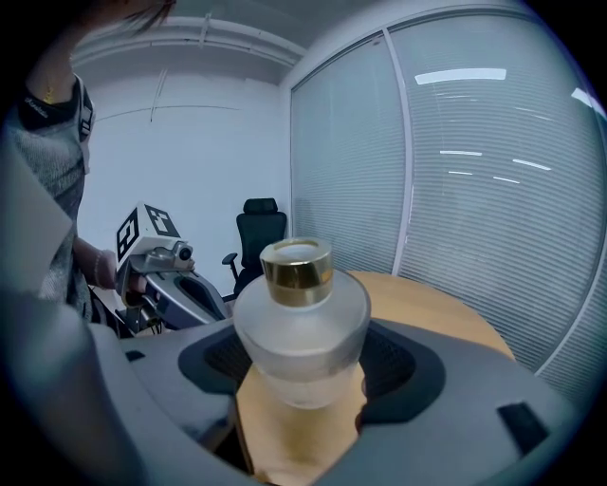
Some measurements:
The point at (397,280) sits 66.4cm from the camera.
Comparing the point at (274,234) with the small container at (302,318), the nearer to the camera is the small container at (302,318).
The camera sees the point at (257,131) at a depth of 125.2cm.
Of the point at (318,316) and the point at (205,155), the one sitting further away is the point at (205,155).
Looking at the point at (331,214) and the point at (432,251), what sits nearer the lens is the point at (432,251).
